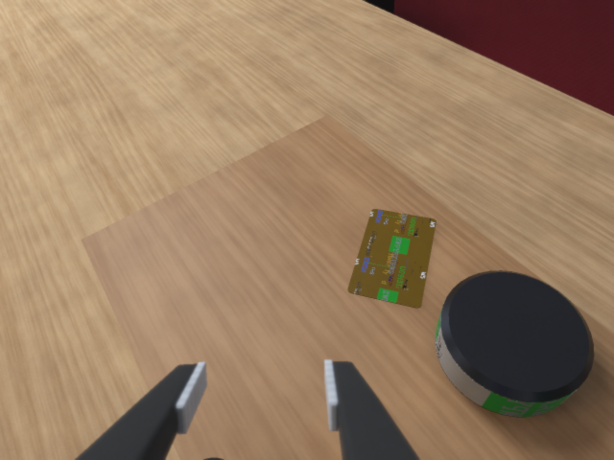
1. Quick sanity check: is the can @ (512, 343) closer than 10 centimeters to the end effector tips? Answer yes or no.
no
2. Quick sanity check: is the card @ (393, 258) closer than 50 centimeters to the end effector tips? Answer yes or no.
yes
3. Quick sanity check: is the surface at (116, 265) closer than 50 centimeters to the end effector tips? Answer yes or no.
yes
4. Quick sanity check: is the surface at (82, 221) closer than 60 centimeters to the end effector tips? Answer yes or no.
yes
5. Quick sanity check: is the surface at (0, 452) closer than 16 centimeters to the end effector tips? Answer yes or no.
no
